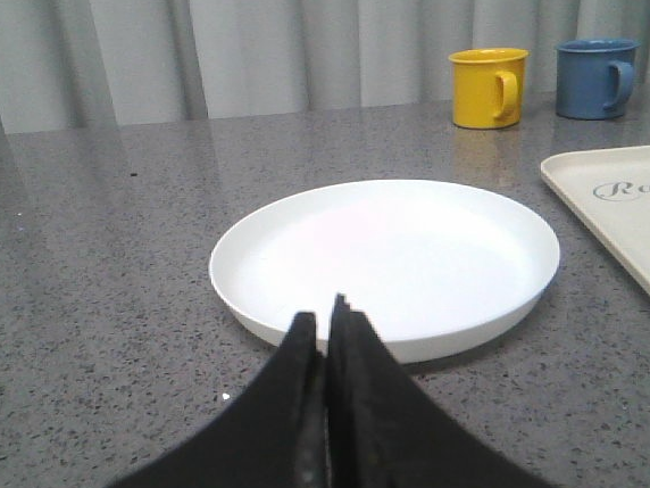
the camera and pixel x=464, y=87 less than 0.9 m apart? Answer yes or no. Yes.
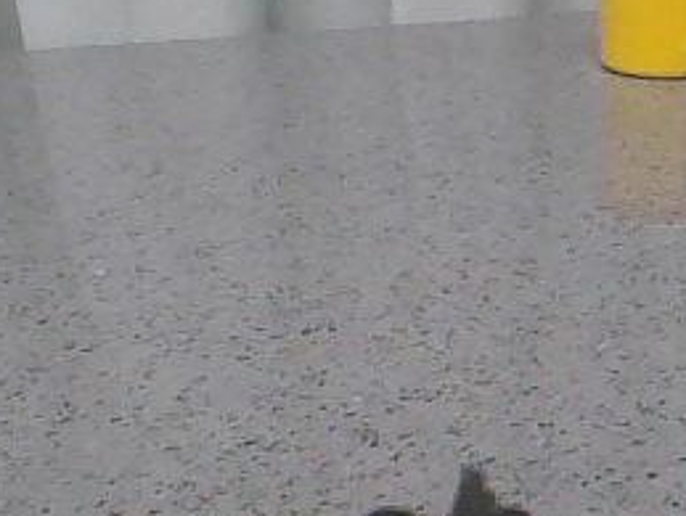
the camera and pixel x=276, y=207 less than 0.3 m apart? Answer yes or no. No.
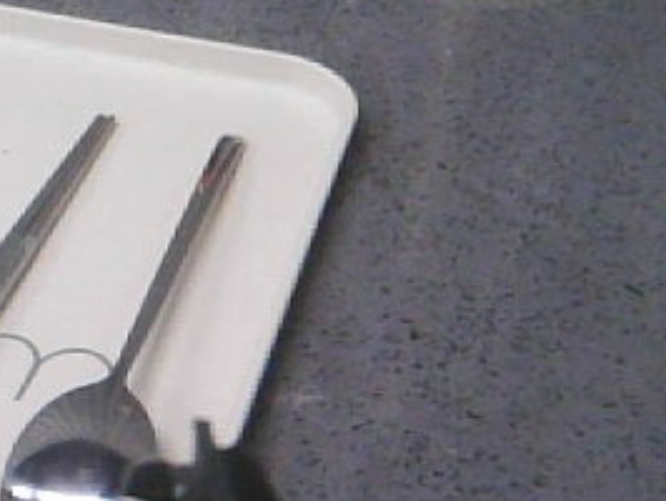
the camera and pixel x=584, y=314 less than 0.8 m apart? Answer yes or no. Yes.
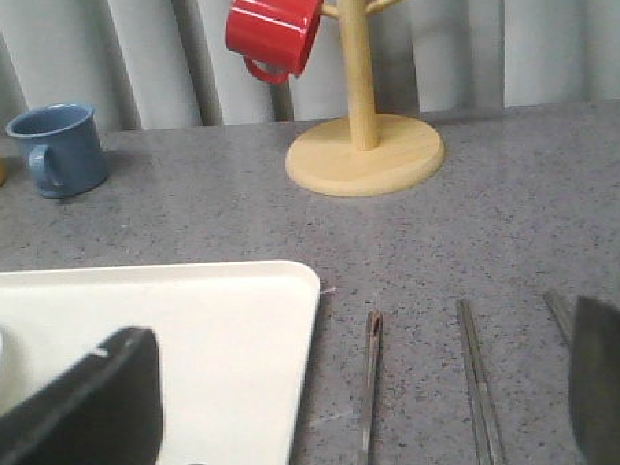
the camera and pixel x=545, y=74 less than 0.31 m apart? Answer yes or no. No.
